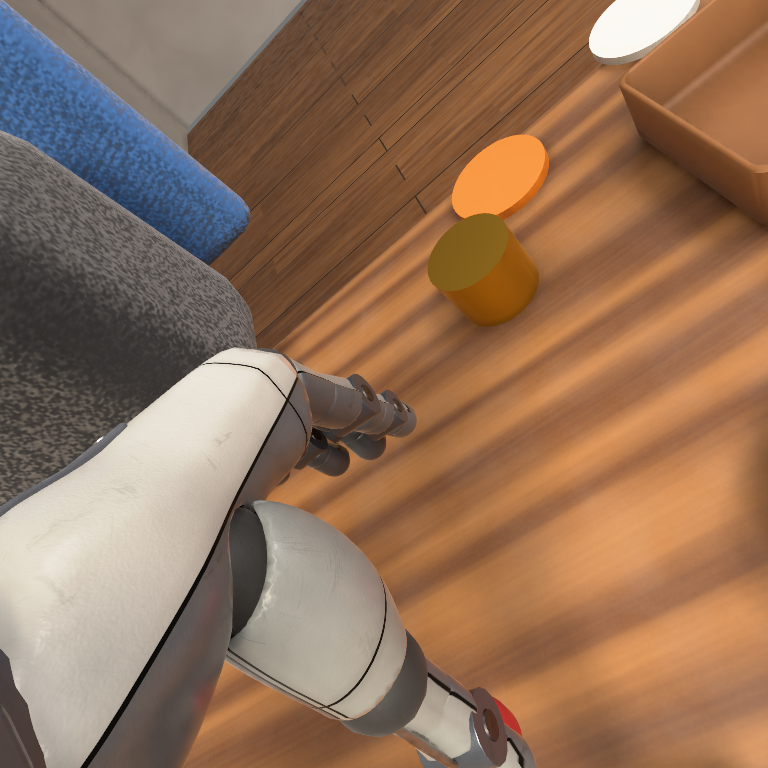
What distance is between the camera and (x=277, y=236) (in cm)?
237.9

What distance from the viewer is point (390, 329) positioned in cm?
48.0

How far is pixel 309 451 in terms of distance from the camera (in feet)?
0.710

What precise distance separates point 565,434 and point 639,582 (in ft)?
0.304

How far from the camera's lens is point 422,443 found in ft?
1.328

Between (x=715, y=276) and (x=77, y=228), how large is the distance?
434 mm

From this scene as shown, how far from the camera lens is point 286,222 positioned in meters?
2.383

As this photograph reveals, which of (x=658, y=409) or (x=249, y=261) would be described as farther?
(x=249, y=261)

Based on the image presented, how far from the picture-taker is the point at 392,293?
499 millimetres

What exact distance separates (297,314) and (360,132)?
0.875 m

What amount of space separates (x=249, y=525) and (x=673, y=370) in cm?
29.0

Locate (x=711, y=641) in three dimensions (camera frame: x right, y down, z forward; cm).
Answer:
(14.9, 11.7, 25.3)

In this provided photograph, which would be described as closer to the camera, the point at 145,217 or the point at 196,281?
the point at 196,281

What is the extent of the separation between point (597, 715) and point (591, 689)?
0.036 feet

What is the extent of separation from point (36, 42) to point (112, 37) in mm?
3748

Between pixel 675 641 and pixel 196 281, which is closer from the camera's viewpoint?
pixel 675 641

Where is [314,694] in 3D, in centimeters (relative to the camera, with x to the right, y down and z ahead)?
(-1.3, 5.7, 10.2)

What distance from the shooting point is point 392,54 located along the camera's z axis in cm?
244.2

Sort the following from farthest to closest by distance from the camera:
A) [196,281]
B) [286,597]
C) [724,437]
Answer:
[196,281] > [724,437] > [286,597]

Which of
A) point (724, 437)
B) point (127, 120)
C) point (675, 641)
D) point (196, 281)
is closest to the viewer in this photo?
point (675, 641)

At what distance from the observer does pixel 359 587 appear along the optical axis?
4.05 inches

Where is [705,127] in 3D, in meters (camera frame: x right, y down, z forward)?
(0.210, -0.168, 0.364)

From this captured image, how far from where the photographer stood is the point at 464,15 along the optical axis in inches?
86.58
